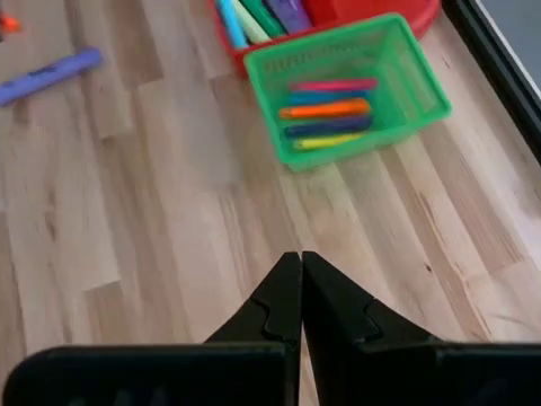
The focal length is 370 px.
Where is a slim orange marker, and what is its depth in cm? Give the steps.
Pixel: (355, 106)
Opposite edges: (279, 113), (368, 105)
Apparent size = √((368 − 279)² + (113 − 105)²) = 89 px
Physical size ≈ 8.7 cm
Distance from the camera = focal length × physical size ÷ apparent size = 370 × 8.7 ÷ 89 = 36.2 cm
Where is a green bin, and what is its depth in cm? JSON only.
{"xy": [370, 49], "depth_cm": 36.0}
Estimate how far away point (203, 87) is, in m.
0.38
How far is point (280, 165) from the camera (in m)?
0.35
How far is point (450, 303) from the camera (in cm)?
31.1
